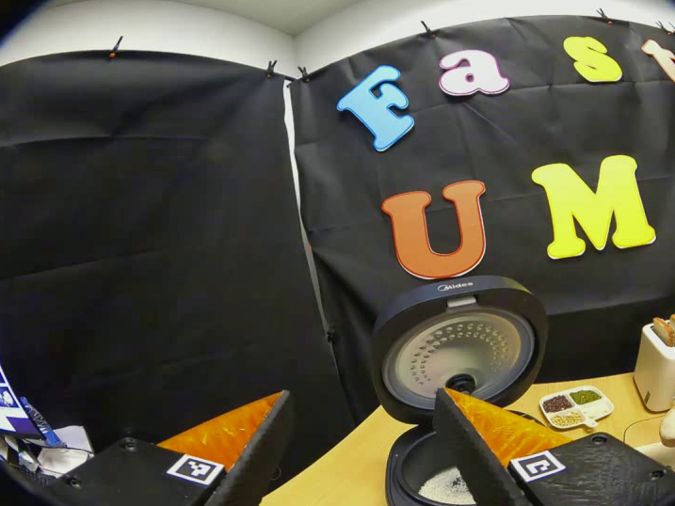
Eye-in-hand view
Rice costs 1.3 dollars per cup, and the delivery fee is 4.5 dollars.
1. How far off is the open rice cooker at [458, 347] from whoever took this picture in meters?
It's 0.320 m away.
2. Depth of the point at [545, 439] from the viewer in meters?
About 0.070 m from the camera.
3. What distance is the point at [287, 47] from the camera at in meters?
Close to 1.506 m.
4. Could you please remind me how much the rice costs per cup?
1.3 dollars per cup.
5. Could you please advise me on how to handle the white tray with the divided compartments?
Please keep it level and lift it gently by its edges so the contents don't spill.
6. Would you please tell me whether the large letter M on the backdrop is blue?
No, it isn't.
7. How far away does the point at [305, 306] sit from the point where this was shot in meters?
Around 0.981 m.
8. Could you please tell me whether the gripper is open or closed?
The gripper is open, with its two fingers spread apart.
